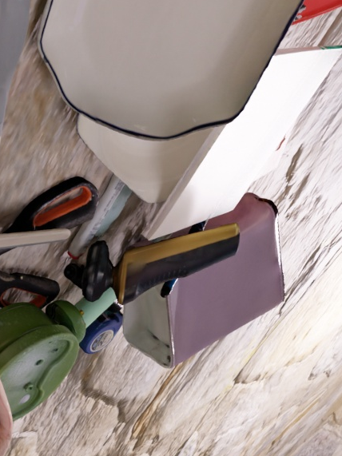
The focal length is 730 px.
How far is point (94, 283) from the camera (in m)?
0.785
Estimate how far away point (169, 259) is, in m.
0.687
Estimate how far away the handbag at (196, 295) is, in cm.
85.1
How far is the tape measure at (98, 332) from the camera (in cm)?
85.9
